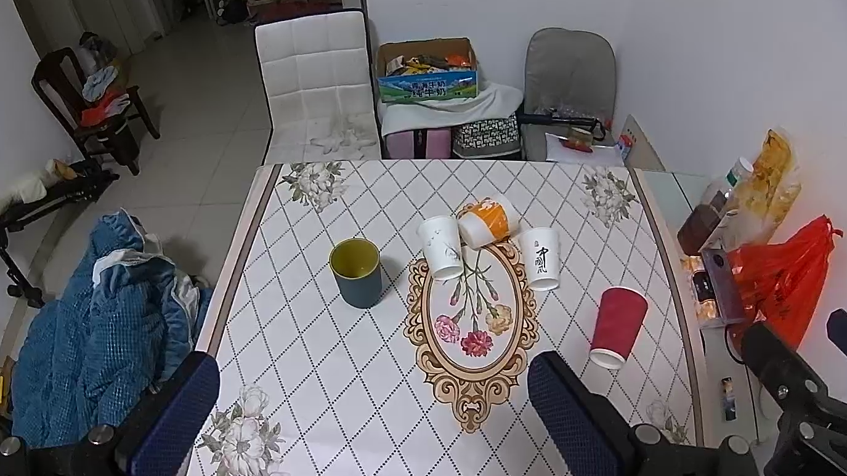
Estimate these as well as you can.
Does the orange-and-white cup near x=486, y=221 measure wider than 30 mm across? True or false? true
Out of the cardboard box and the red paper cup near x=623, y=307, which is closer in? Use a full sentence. Of the red paper cup near x=623, y=307 and the cardboard box, the one nearer the lens is the red paper cup.
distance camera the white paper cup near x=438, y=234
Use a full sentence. The range from the camera to the white paper cup near x=438, y=234 is 597 mm.
